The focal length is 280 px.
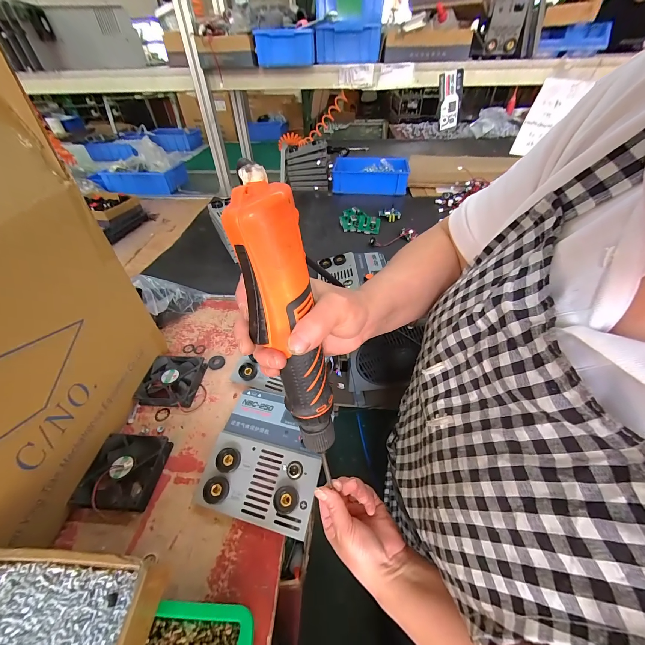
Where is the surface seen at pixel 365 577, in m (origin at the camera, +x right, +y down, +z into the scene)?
(0.042, 0.248, 0.276)

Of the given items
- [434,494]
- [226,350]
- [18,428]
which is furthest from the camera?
[226,350]

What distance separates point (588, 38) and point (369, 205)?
30.23 inches

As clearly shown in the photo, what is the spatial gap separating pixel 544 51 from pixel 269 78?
839mm

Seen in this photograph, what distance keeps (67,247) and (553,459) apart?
1.727 feet

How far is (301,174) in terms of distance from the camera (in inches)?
45.32

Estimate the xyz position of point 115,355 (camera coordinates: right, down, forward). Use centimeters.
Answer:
(-32.6, 5.2, 44.6)

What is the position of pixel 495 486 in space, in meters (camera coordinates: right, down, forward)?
(0.104, 0.099, 0.171)

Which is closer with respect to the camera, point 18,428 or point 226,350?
point 18,428

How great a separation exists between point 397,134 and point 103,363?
2.757 m

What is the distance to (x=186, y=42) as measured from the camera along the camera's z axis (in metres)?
0.855

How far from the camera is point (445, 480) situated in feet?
0.680

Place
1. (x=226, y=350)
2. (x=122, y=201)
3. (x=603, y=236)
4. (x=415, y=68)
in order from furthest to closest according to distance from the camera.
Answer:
(x=122, y=201), (x=415, y=68), (x=226, y=350), (x=603, y=236)

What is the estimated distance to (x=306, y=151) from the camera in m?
1.090

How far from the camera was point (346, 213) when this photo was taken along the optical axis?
3.112 feet

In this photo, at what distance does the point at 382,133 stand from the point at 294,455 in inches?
110.54

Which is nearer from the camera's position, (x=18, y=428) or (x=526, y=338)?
(x=526, y=338)

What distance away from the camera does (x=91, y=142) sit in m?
1.585

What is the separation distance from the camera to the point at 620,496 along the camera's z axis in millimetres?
126

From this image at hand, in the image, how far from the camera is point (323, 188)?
1.185 meters

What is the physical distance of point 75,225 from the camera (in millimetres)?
358

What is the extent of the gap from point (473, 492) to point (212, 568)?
0.328 metres
